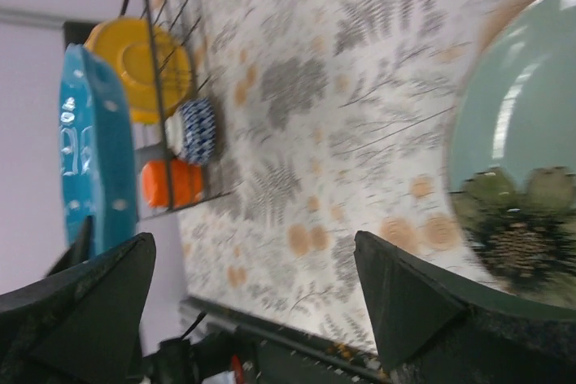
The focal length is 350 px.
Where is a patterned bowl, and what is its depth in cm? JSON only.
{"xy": [189, 128], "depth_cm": 55.3}
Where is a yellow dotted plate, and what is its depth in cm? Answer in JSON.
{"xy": [117, 41], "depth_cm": 57.6}
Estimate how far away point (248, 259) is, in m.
0.554
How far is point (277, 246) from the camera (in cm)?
47.8
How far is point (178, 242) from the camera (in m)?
0.925
